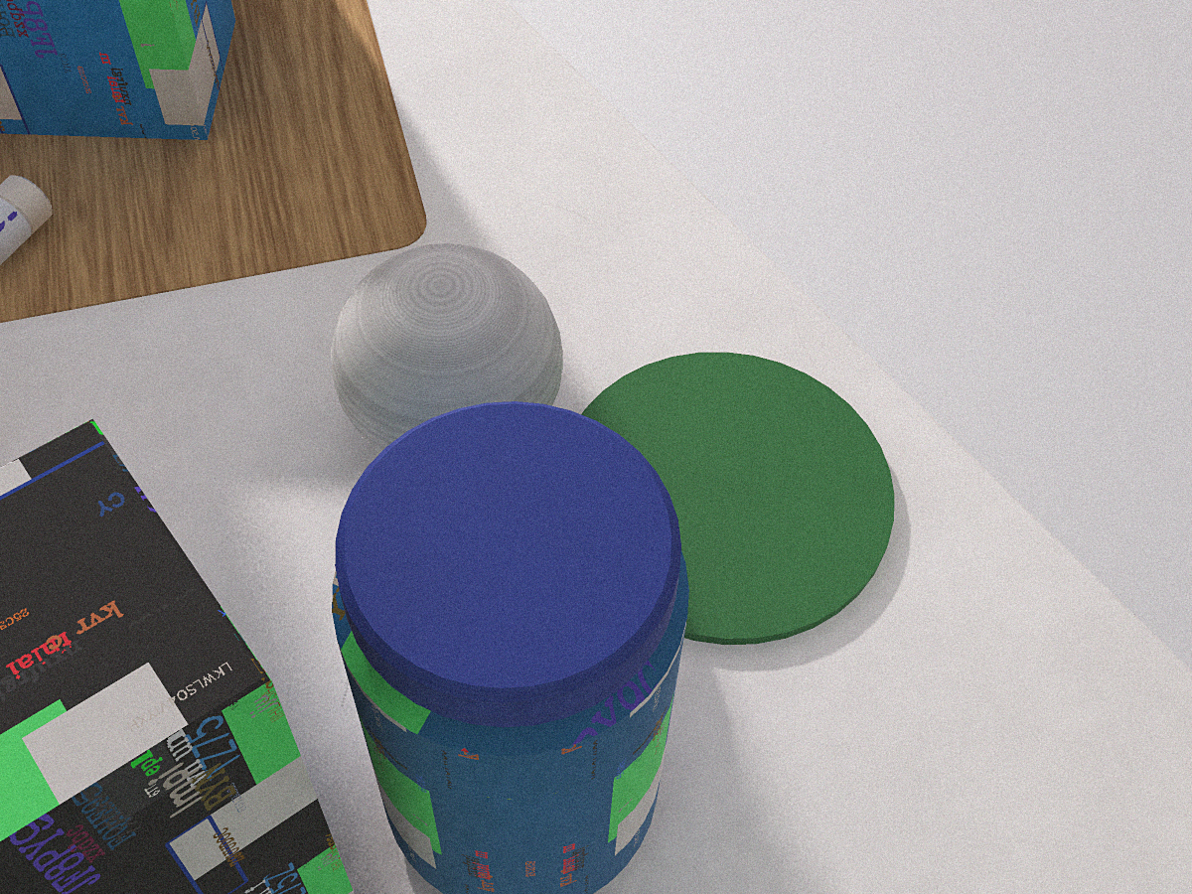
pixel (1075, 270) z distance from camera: 1588 mm
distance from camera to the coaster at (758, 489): 433 mm
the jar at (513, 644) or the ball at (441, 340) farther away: The ball
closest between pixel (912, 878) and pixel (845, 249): Pixel (912, 878)
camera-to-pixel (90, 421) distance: 244 mm
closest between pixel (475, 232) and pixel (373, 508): Pixel (373, 508)
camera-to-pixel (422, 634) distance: 264 mm
